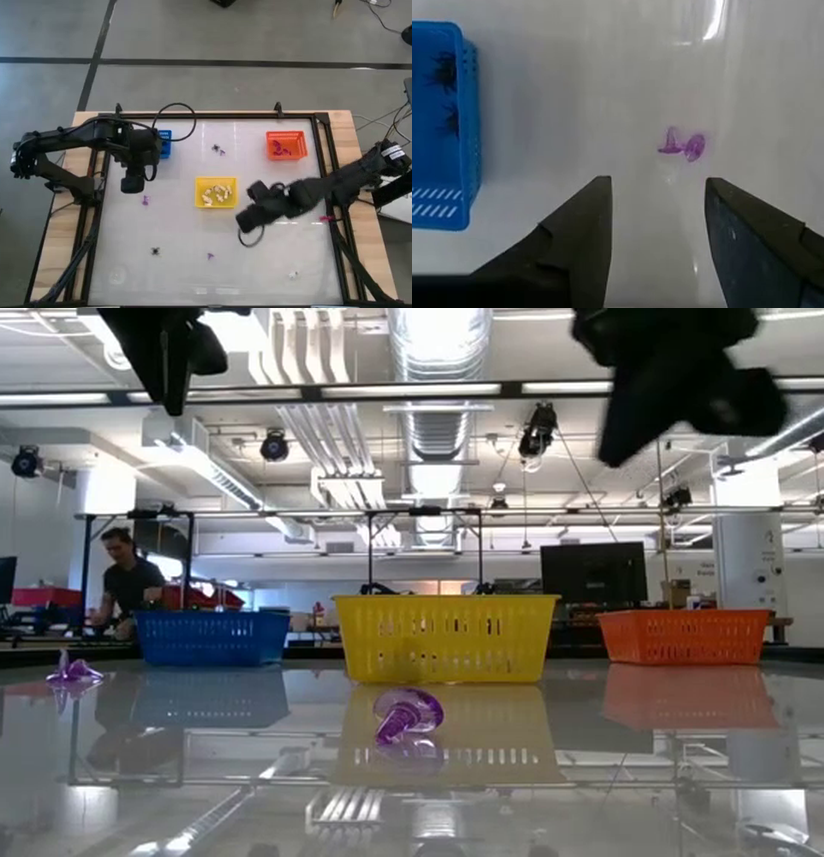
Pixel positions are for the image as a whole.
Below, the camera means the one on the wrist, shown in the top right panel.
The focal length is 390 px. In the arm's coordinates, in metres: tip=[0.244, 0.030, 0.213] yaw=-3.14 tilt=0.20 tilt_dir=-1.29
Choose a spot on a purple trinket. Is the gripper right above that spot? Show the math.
Purple trinket: at (683, 145)
Spot straight below the gripper: (653, 108)
Offset right in the image ~ 0.026 m
Offset up in the image ~ -0.031 m
Image right, in the arm's axes = (cos(yaw), sin(yaw)) = (cos(-3.14), sin(-3.14)) = (-1.000, -0.002)
Image up, in the arm's axes = (-sin(yaw), cos(yaw)) = (0.002, -1.000)
Move = offset right * image right + offset up * image up = 0.026 * (-1.000, -0.002) + (-0.031) * (0.002, -1.000) = (-0.026, 0.031) m
Target = tip + move = (0.244, 0.030) + (-0.026, 0.031) = (0.218, 0.061) m
Length of the move = sqrt((-0.026)**2 + 0.031**2) = 0.040 m
Lined up (within 0.02 m)? 0.040 >= 0.02, so no
